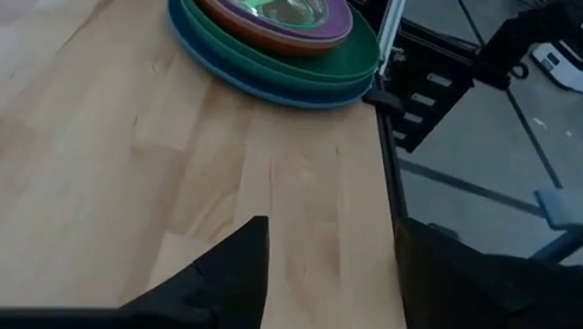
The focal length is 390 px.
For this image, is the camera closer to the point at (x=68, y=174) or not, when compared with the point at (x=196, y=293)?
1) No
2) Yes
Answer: 1
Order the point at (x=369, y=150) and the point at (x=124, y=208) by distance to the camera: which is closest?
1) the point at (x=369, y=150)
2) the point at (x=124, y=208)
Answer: 2
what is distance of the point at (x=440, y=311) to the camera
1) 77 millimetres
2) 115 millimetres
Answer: 1
